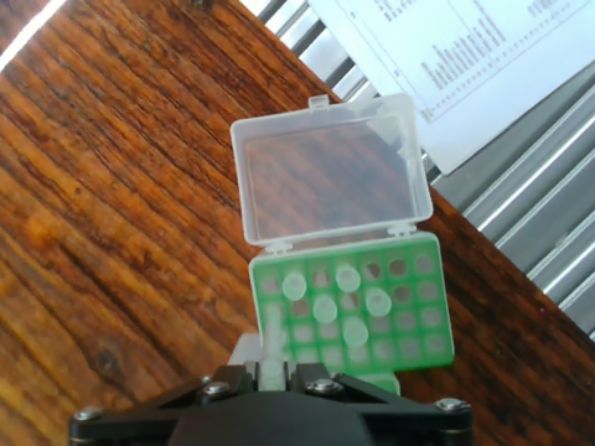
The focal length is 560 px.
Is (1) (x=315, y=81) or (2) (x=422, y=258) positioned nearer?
(2) (x=422, y=258)

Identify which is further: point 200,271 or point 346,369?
point 200,271

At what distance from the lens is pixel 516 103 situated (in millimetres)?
483

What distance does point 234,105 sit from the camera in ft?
1.596

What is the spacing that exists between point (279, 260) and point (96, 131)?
0.765 feet

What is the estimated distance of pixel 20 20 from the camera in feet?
1.578

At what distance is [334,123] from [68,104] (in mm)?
246

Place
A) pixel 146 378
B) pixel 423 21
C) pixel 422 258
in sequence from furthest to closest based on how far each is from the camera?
pixel 146 378
pixel 423 21
pixel 422 258

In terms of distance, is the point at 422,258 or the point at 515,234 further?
the point at 515,234

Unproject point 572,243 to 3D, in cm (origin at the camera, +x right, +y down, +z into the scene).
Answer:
(23.9, 1.8, 49.8)

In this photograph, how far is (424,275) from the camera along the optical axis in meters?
0.364

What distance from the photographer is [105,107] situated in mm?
488

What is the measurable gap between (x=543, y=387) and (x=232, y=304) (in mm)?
288

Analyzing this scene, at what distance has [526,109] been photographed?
48.4cm

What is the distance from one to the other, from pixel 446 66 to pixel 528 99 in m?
0.075

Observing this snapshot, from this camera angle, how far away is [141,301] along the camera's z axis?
50.6cm

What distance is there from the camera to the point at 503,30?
0.477 meters

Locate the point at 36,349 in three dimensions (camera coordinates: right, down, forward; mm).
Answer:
(-240, 117, 513)

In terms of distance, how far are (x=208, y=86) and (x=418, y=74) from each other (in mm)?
180

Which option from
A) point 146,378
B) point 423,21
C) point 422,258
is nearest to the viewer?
point 422,258

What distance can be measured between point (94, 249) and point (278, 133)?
0.717 ft

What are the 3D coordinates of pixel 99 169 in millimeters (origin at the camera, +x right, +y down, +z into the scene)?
(-176, -48, 494)

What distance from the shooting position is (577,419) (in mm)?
513
